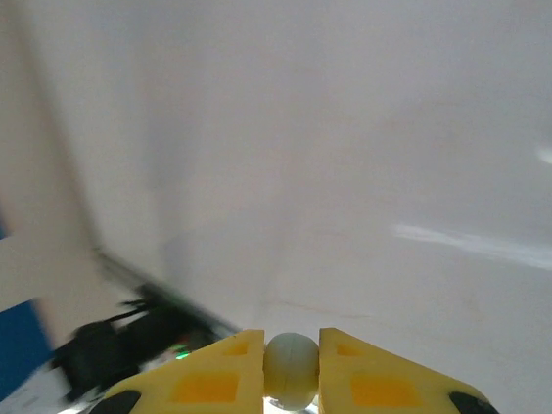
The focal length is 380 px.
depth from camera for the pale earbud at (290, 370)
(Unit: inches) 3.2 inches.
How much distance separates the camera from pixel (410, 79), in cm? 18.6 centimeters.
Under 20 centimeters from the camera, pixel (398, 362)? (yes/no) Yes.
